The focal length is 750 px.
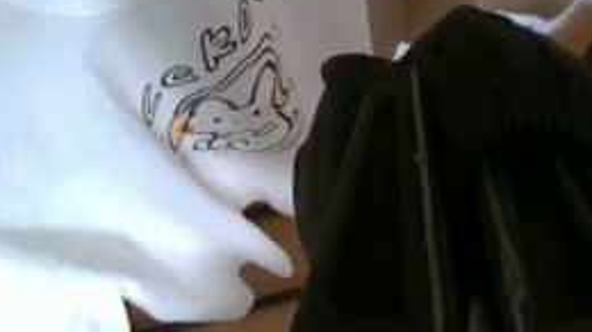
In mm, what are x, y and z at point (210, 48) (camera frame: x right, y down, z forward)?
(-60, -89, 555)

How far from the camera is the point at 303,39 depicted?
2.475ft

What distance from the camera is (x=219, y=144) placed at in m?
0.735

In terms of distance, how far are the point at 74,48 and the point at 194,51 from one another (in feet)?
0.417

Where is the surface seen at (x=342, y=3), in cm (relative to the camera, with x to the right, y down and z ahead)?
(5.3, -17.3, 76.7)

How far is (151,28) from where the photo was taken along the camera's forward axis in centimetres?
48.5

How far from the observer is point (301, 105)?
766mm

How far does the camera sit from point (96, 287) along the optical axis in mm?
562

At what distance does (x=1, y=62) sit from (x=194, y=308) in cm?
48.9

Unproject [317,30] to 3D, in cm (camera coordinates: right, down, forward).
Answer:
(2.7, -14.3, 76.4)

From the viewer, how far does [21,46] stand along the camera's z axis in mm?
394

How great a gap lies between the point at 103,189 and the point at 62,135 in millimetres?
81

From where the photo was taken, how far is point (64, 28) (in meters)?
0.416

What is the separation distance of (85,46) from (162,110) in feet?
0.552

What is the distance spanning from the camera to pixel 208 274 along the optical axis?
0.821 m

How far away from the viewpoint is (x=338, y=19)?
787 millimetres
